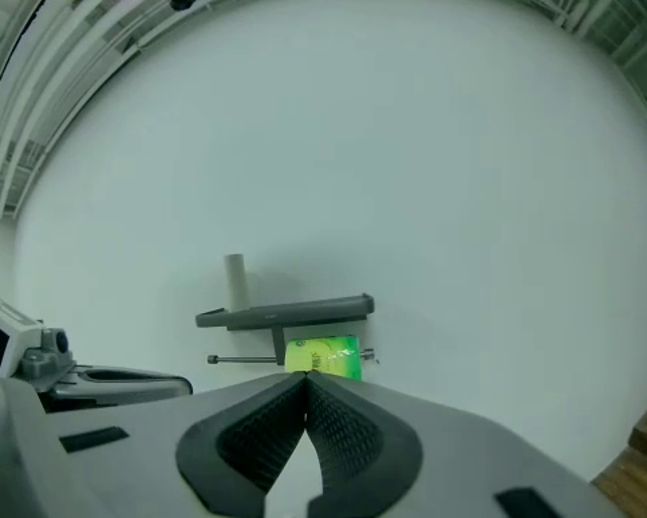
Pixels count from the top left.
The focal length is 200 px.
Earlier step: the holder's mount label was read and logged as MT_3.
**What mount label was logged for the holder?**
The mount label was logged as MT_3.

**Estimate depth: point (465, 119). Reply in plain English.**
Point (465, 119) appears at a camera distance of 36.1 cm.

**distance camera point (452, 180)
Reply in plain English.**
From the viewpoint of this photo, point (452, 180) is 35.5 cm away.

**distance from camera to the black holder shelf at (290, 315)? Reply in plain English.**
The picture puts the black holder shelf at (290, 315) at a depth of 27.6 cm.

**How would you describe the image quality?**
The picture is slightly soft, with a greenish tint and a curved wide-angle look.

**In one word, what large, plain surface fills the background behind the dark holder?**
Wall

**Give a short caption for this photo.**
Gripper facing a wall-mounted roll holder

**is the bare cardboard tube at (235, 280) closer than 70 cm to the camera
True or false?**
true

